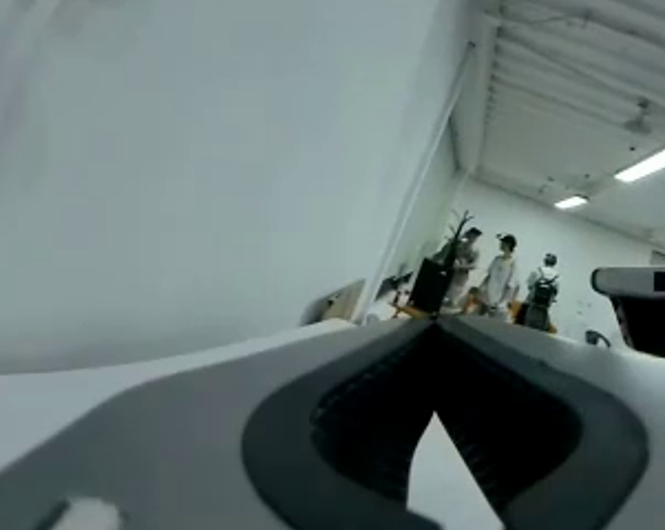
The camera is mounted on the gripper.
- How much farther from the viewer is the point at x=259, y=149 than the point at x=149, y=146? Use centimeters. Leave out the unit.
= 20.4
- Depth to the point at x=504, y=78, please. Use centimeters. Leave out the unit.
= 230.9
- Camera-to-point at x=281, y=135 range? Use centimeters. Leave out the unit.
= 70.7
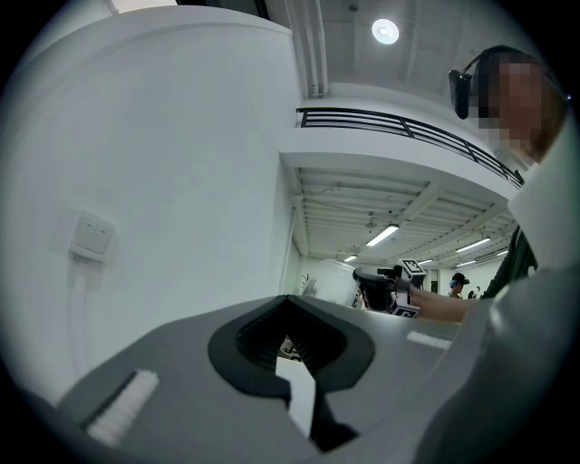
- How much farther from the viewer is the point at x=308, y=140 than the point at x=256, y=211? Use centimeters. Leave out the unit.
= 27.8
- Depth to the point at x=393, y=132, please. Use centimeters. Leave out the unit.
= 139.4
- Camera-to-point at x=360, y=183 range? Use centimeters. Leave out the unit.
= 173.6
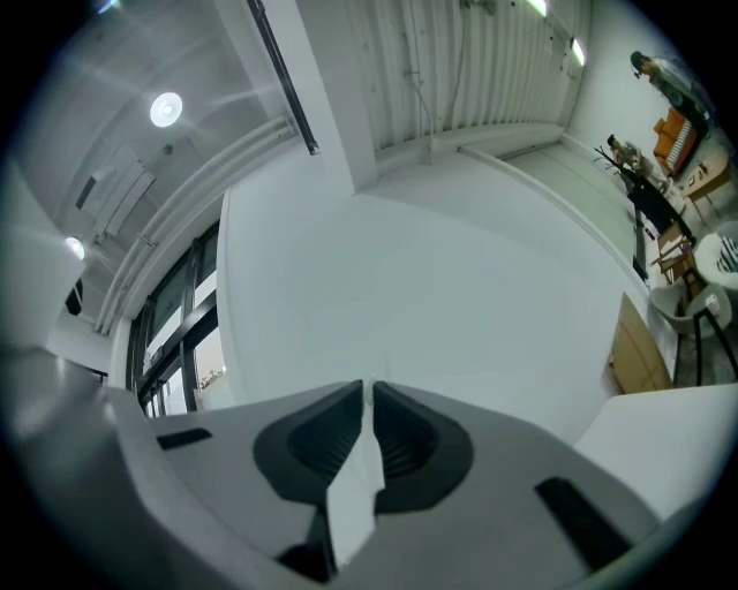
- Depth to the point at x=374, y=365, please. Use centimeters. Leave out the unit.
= 61.0
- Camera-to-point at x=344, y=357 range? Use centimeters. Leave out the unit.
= 64.1
